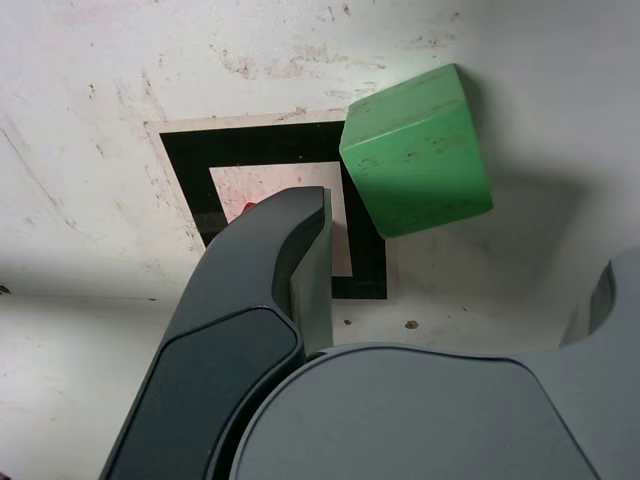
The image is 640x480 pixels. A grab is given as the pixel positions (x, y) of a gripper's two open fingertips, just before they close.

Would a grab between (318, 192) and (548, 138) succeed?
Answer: Yes

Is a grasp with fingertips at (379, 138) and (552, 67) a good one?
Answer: No

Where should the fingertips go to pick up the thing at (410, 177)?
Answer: [[339, 168], [503, 111]]

